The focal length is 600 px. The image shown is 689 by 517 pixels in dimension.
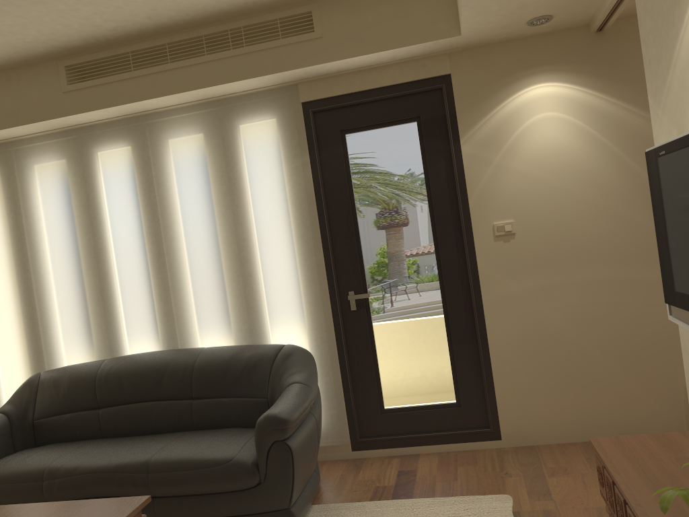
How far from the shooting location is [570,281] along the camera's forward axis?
3.79 meters

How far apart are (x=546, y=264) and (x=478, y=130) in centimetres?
96

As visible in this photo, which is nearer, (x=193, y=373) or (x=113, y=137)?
(x=193, y=373)

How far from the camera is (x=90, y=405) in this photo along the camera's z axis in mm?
3968

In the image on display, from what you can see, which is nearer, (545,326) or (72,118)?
(545,326)

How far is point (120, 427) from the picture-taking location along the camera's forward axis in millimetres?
3908

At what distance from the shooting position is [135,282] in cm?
434

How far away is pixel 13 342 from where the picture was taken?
4549 millimetres

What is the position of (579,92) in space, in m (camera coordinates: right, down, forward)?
(1.47, -1.04, 3.73)

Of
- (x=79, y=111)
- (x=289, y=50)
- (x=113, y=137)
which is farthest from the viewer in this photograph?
(x=113, y=137)

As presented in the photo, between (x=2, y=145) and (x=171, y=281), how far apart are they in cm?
168

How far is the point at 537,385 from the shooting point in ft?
12.7

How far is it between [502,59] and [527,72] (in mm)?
181

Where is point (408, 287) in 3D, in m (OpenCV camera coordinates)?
(0.43, 0.19, 4.04)

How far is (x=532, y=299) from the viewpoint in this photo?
3840 millimetres

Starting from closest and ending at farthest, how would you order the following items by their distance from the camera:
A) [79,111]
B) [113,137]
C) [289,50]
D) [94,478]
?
[94,478], [289,50], [79,111], [113,137]

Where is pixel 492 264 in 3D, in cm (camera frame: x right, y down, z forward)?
(96, 4, 388)

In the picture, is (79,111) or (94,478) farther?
(79,111)

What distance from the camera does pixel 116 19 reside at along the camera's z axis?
3.59 metres

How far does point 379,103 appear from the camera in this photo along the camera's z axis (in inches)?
157

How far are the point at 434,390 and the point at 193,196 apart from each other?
215cm

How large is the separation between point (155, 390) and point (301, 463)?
123cm

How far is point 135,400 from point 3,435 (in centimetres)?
90
